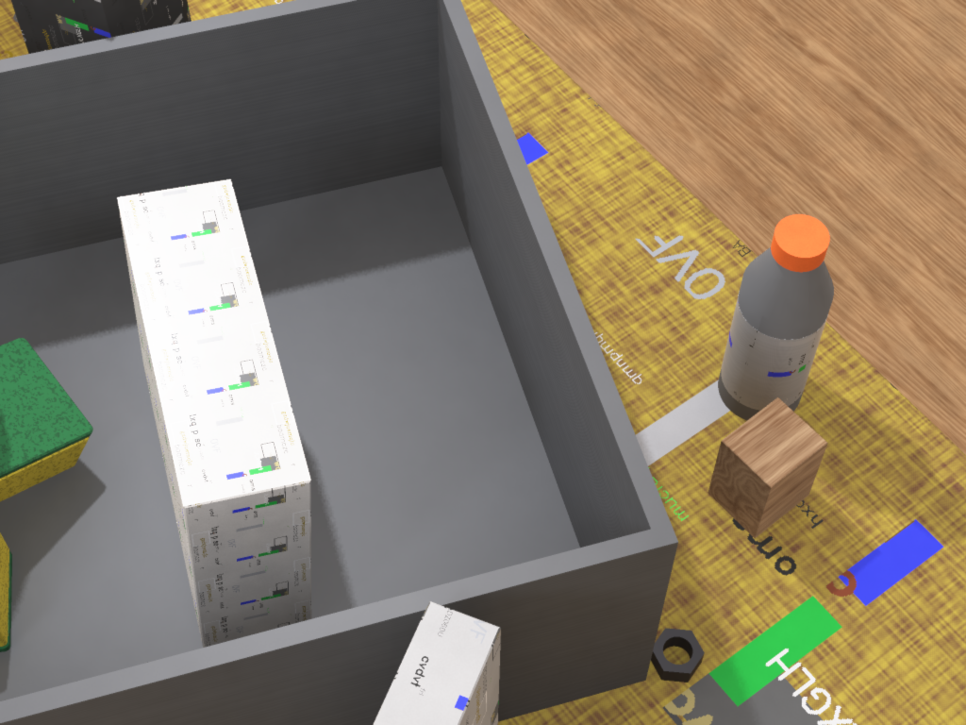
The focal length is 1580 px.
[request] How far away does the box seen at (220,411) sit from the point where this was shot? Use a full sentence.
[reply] The distance between the camera and the box seen at (220,411) comes out to 78.8 centimetres.
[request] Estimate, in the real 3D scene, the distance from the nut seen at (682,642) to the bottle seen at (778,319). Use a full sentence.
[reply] As the crow flies, the nut seen at (682,642) to the bottle seen at (778,319) is 18.9 centimetres.
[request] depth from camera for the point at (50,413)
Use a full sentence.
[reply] Seen from the camera, the point at (50,413) lies at a depth of 92.2 centimetres.
